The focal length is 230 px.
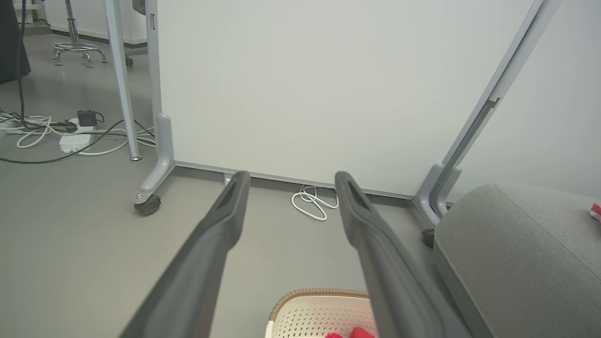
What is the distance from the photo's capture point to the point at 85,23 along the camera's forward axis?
216.6cm

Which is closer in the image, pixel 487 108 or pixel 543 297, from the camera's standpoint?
pixel 543 297

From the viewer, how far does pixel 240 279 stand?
22.21 inches

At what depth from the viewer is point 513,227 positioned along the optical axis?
462mm

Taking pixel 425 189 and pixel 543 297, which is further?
pixel 425 189

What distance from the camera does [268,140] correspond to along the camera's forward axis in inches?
29.97

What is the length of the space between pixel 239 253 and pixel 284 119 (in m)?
0.413

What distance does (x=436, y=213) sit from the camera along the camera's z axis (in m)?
0.887

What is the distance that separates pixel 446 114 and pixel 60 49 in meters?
2.777

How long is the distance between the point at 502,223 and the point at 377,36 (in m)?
0.542

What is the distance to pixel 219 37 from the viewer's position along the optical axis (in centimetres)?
59.9

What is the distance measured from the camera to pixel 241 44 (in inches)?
23.97

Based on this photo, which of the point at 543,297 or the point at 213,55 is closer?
the point at 543,297

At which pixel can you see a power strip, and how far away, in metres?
(71, 140), 0.853 metres

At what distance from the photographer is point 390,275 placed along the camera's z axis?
6.0 cm

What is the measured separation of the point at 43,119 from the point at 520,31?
1732mm

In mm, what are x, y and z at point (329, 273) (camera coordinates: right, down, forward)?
(83, 311, 633)

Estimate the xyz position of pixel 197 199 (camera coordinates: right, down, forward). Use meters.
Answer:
(-0.340, 0.127, 0.760)
